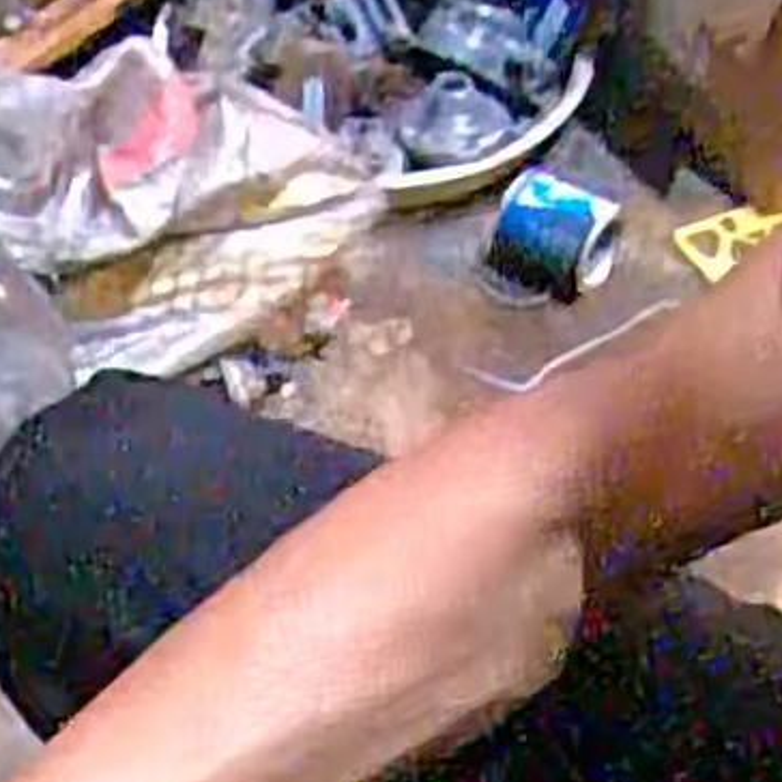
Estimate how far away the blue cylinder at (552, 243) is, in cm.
114.7
